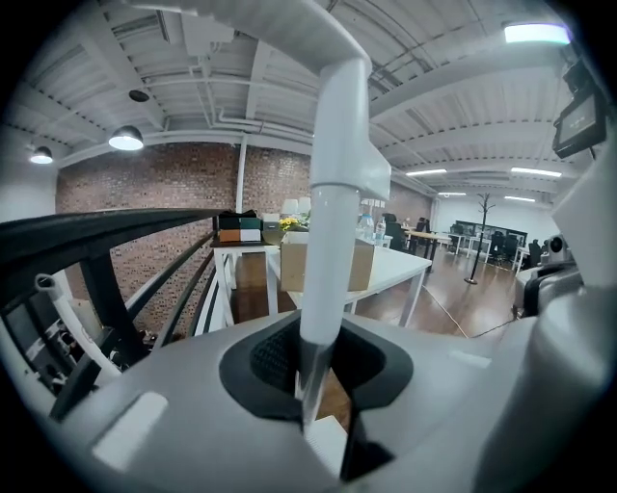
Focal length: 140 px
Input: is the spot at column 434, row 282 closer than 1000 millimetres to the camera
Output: No.
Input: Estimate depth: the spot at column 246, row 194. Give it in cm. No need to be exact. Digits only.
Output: 246
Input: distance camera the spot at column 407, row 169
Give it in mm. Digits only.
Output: 3509
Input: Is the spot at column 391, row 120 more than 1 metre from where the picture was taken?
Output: Yes.
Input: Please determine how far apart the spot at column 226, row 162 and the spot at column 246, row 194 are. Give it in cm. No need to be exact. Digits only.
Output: 69
